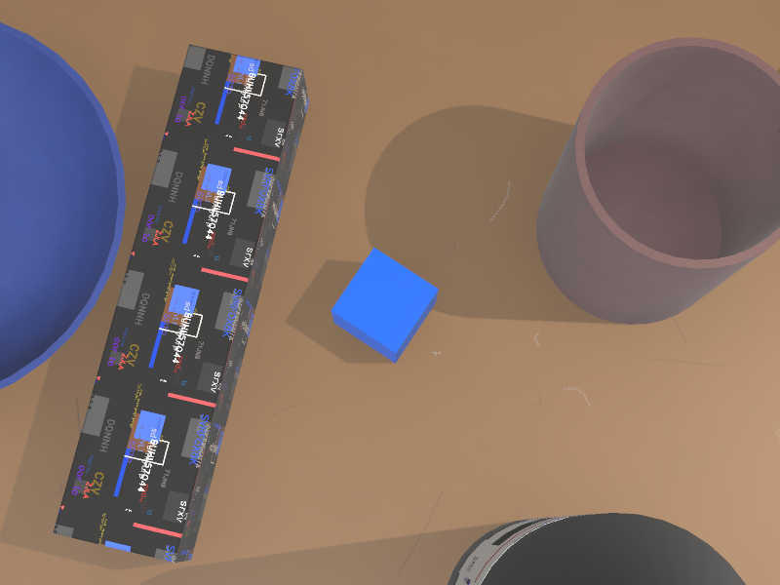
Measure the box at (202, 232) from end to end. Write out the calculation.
Actual size ≈ 19.8 cm
Endpoints: (121, 549), (248, 58)
Size in pixels = √((248 - 121)² + (549 - 58)²) = 507 px
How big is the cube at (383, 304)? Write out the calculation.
Actual size ≈ 3.6 cm
Endpoints: (360, 340), (407, 269)
Size in pixels = √((407 - 360)² + (340 - 269)²) = 85 px
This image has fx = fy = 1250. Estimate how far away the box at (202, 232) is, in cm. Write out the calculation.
Distance = focal length × actual size / size in pixels = 1250 × 19.8 / 507 = 48.8 cm
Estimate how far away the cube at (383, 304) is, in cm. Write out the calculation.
Distance = focal length × actual size / size in pixels = 1250 × 3.6 / 85 = 52.9 cm
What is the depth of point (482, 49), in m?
0.544
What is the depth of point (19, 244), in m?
0.524
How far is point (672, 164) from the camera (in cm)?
53.0
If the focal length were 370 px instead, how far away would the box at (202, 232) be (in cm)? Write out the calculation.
Distance = focal length × actual size / size in pixels = 370 × 19.8 / 507 = 14.4 cm
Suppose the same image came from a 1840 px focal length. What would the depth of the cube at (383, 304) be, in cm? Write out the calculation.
Distance = focal length × actual size / size in pixels = 1840 × 3.6 / 85 = 77.9 cm
